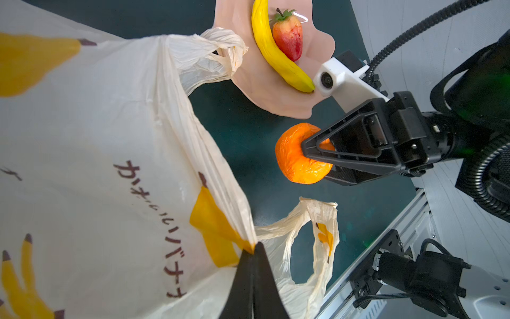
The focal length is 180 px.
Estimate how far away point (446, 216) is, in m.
0.534
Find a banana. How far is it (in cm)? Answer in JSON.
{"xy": [287, 69], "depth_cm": 33.4}
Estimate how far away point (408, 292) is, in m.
0.351
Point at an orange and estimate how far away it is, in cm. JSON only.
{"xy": [303, 171], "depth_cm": 17.9}
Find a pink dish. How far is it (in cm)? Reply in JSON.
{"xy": [257, 80], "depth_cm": 32.8}
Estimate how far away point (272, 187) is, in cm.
32.5
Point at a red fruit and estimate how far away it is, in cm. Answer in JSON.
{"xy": [287, 29], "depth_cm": 32.0}
